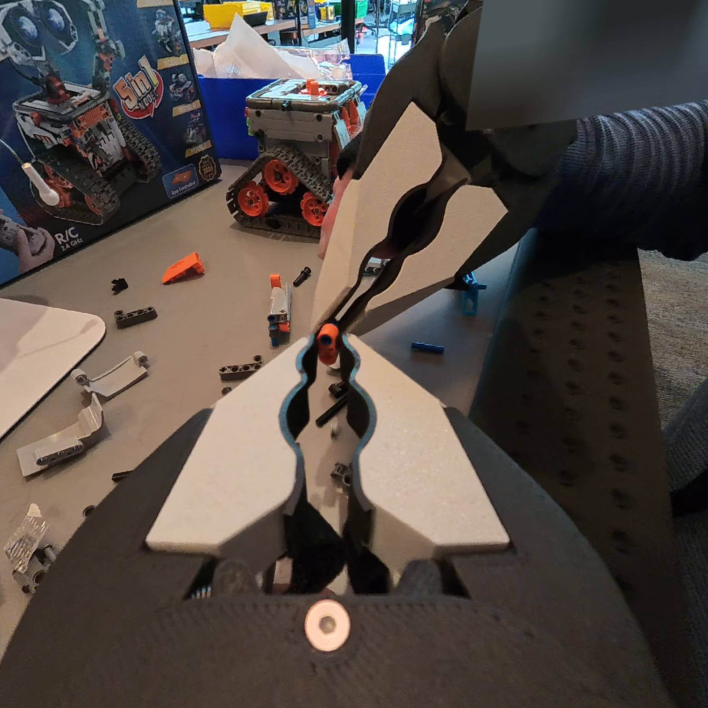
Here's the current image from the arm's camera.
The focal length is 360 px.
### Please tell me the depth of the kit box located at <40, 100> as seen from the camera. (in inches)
about 12.5 in

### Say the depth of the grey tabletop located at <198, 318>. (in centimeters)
about 30.1 cm

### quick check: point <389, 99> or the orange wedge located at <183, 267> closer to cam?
point <389, 99>

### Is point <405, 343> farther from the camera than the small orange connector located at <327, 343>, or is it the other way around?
point <405, 343>

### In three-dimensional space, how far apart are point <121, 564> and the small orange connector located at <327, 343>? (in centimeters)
about 10.2 cm

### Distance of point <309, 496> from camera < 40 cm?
yes

